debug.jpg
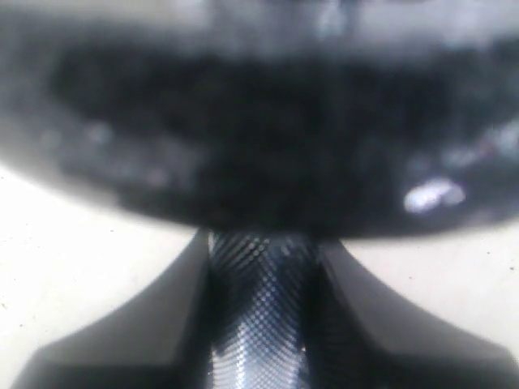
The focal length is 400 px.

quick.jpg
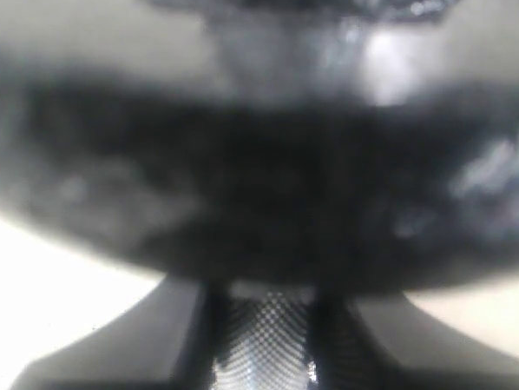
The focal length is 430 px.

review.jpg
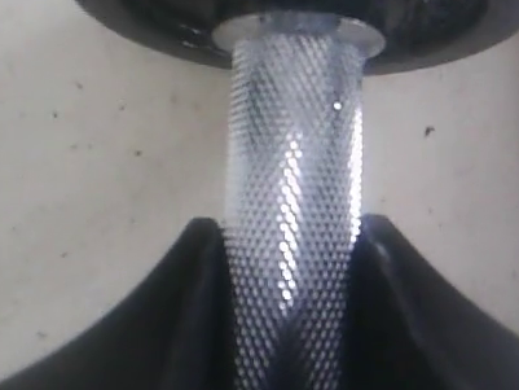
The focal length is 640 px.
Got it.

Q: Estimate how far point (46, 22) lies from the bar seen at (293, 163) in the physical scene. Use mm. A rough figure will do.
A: 112 mm
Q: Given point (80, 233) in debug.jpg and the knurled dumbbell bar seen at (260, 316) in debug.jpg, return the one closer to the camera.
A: the knurled dumbbell bar seen at (260, 316) in debug.jpg
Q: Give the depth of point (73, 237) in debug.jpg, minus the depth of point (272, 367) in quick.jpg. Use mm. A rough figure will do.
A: 107 mm
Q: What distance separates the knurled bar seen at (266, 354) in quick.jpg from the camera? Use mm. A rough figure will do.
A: 109 mm
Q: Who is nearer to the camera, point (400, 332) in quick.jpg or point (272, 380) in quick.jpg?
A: point (400, 332) in quick.jpg
